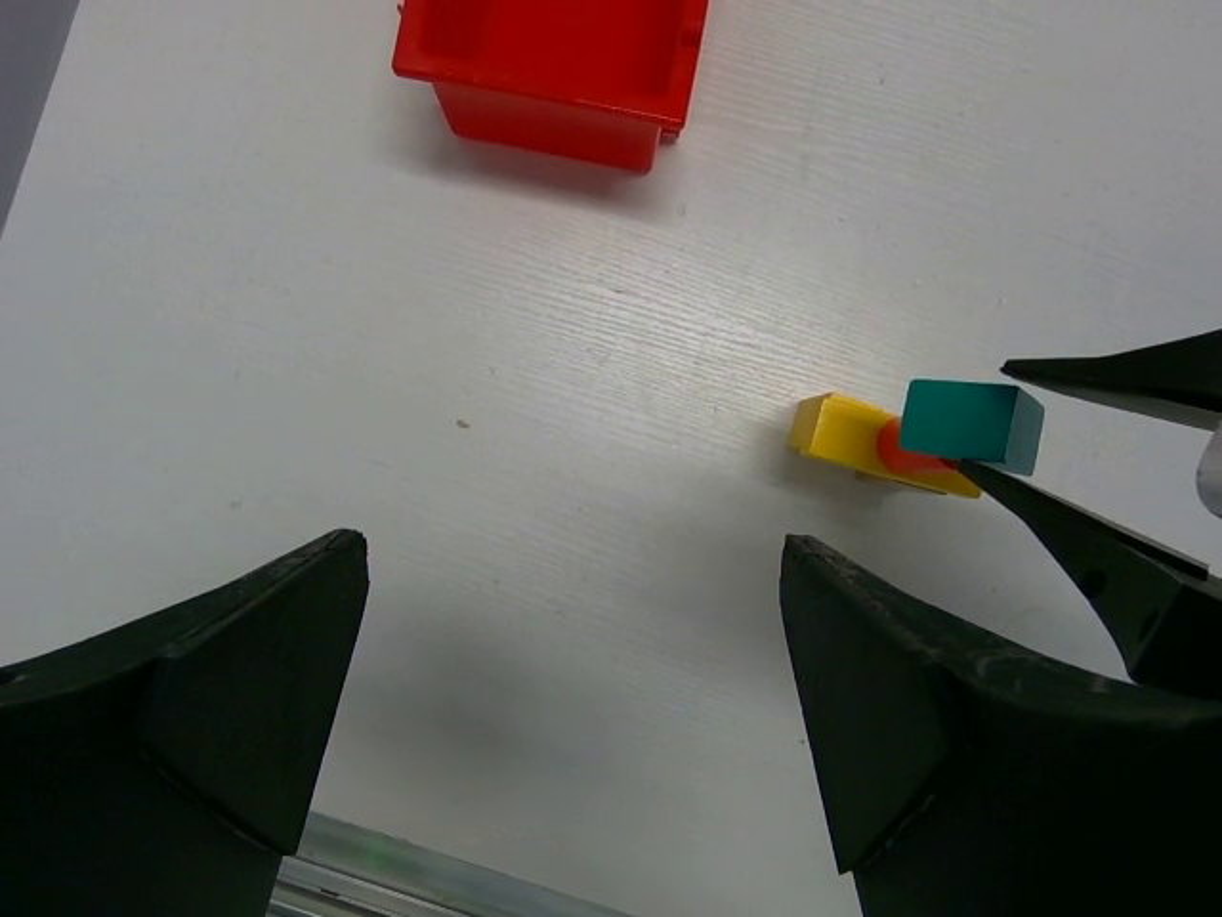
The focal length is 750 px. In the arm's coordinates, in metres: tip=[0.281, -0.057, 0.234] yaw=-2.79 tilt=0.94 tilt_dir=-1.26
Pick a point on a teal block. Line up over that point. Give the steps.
Teal block: pixel (978, 421)
Where the gripper would land: (565, 522)
Error right in the picture: about 0.133 m
Error up in the picture: about 0.037 m
Picture right, in the arm's axes = (cos(yaw), sin(yaw)) = (cos(-2.79), sin(-2.79)) = (-0.939, -0.344)
Picture up, in the arm's axes = (-sin(yaw), cos(yaw)) = (0.344, -0.939)
Move = error right * picture right + error up * picture up = 0.133 * (-0.939, -0.344) + 0.037 * (0.344, -0.939) = (-0.112, -0.080) m
Target = tip + move = (0.281, -0.057) + (-0.112, -0.080) = (0.169, -0.137) m
Distance to move = sqrt((-0.112)^2 + (-0.080)^2) = 0.138 m
Lined up before the move (within 0.02 m)? 0.138 >= 0.02, so no
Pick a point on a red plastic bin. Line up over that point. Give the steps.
Red plastic bin: pixel (621, 104)
Where the gripper would land: (565, 522)
Error right in the picture: about 0.021 m
Error up in the picture: about 0.167 m
Picture right, in the arm's axes = (cos(yaw), sin(yaw)) = (cos(-2.79), sin(-2.79)) = (-0.939, -0.344)
Picture up, in the arm's axes = (-sin(yaw), cos(yaw)) = (0.344, -0.939)
Move = error right * picture right + error up * picture up = 0.021 * (-0.939, -0.344) + 0.167 * (0.344, -0.939) = (0.038, -0.164) m
Target = tip + move = (0.281, -0.057) + (0.038, -0.164) = (0.319, -0.221) m
Distance to move = sqrt(0.038^2 + (-0.164)^2) = 0.168 m
Lined up before the move (within 0.02 m)? 0.168 >= 0.02, so no
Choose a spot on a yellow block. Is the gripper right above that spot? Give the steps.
Yellow block: pixel (837, 428)
Where the gripper would land: (565, 522)
Error right in the picture: about 0.112 m
Error up in the picture: about 0.041 m
Picture right, in the arm's axes = (cos(yaw), sin(yaw)) = (cos(-2.79), sin(-2.79)) = (-0.939, -0.344)
Picture up, in the arm's axes = (-sin(yaw), cos(yaw)) = (0.344, -0.939)
Move = error right * picture right + error up * picture up = 0.112 * (-0.939, -0.344) + 0.041 * (0.344, -0.939) = (-0.091, -0.077) m
Target = tip + move = (0.281, -0.057) + (-0.091, -0.077) = (0.190, -0.134) m
Distance to move = sqrt((-0.091)^2 + (-0.077)^2) = 0.119 m
Lined up (within 0.02 m)? 0.119 >= 0.02, so no
